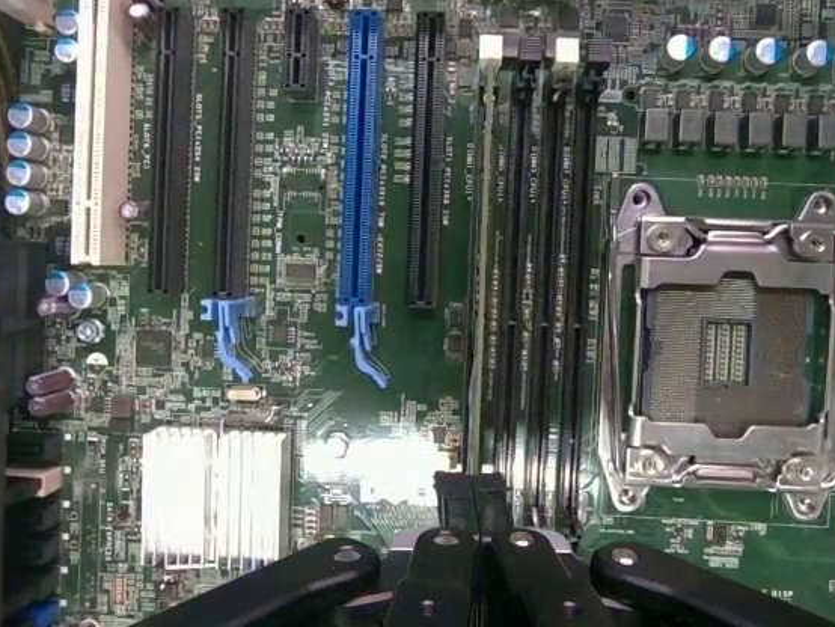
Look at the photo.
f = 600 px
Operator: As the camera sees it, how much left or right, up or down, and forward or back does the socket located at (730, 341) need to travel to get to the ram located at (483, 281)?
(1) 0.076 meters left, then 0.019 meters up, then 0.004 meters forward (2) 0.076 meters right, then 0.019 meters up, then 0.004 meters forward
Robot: (1)
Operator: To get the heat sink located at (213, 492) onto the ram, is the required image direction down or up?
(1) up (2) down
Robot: (1)
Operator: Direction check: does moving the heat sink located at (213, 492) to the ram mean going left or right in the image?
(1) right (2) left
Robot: (1)
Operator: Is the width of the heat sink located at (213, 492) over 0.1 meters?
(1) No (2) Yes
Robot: (1)
